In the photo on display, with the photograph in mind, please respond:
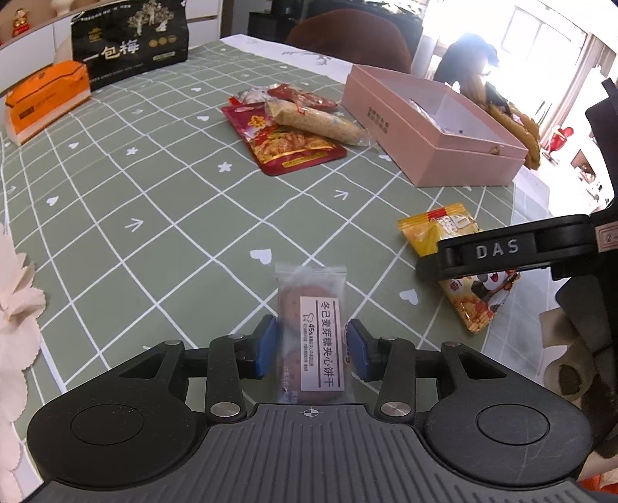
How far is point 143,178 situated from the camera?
0.745ft

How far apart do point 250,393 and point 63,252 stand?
0.18 metres

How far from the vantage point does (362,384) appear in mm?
150

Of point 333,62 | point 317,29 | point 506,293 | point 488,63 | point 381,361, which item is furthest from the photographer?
point 488,63

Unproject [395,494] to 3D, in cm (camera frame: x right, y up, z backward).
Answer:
(1.5, -4.1, -3.6)

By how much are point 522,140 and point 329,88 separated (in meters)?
1.69

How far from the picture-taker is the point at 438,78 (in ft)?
5.37

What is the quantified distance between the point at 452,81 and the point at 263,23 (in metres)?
1.50

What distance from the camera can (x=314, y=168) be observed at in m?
0.27

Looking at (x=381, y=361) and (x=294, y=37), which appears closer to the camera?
(x=381, y=361)

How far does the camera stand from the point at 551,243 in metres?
0.12

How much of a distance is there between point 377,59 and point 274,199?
37.12 inches

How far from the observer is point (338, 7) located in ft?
5.13

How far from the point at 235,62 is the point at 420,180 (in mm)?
427

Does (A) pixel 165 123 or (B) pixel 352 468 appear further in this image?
(A) pixel 165 123

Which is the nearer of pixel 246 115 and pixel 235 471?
pixel 235 471

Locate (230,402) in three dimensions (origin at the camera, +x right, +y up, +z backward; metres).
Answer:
(-0.020, -0.036, -0.063)

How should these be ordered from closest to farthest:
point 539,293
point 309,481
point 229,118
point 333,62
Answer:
point 309,481
point 539,293
point 229,118
point 333,62

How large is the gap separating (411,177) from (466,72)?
191.7 centimetres

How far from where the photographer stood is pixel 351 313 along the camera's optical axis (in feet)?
0.60

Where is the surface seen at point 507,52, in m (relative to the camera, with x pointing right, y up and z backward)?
(3.052, 3.134, -2.801)

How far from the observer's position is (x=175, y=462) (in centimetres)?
4.1

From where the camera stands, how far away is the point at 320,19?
2.870ft
